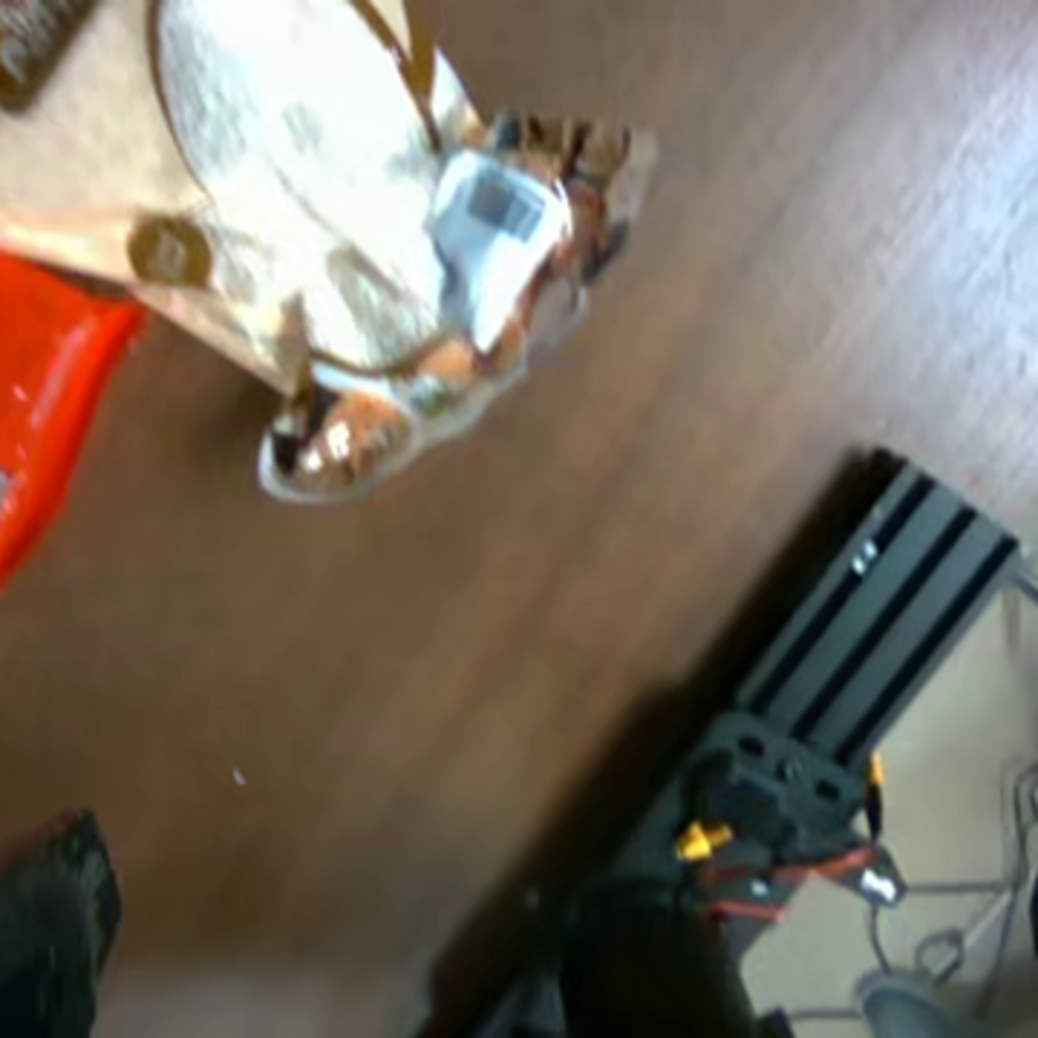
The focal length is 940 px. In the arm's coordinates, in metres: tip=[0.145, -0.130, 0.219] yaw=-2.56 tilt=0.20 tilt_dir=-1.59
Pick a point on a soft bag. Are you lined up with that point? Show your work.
Soft bag: pixel (327, 174)
Where the gripper would land: (501, 446)
Gap right in the picture ≈ -0.050 m
Gap up in the picture ≈ 0.084 m
Picture right, in the arm's axes = (cos(yaw), sin(yaw)) = (cos(-2.56), sin(-2.56)) = (-0.836, -0.549)
Picture up, in the arm's axes = (-sin(yaw), cos(yaw)) = (0.549, -0.836)
Move = gap right * picture right + gap up * picture up = -0.050 * (-0.836, -0.549) + 0.084 * (0.549, -0.836) = (0.088, -0.043) m
New position = tip + move = (0.145, -0.130) + (0.088, -0.043) = (0.233, -0.173) m
Length of the move = sqrt(0.088^2 + (-0.043)^2) = 0.098 m
Lined up (within 0.02 m)? 0.098 >= 0.02, so no
